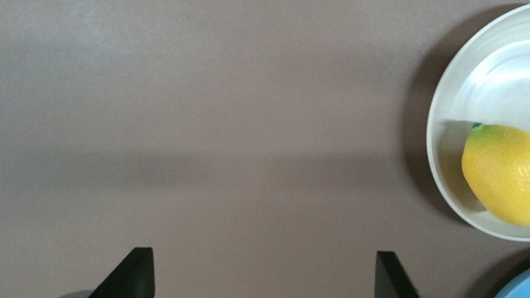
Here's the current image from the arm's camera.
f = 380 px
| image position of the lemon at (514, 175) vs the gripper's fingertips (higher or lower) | higher |
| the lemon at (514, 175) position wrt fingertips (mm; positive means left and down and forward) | [-171, -19, 104] |
